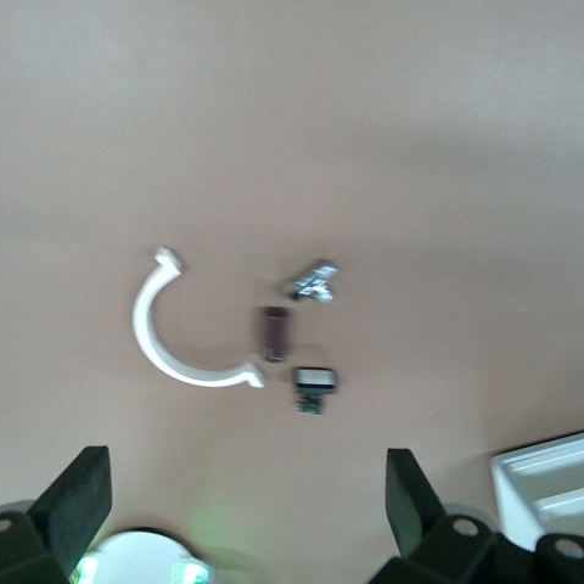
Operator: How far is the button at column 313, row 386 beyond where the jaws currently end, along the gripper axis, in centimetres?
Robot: 40
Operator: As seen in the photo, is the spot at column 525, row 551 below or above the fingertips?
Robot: below
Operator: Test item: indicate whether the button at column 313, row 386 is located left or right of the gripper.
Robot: right
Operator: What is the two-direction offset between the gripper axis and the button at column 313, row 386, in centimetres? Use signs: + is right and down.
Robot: [5, 8]
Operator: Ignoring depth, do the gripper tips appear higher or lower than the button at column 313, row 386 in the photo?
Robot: lower
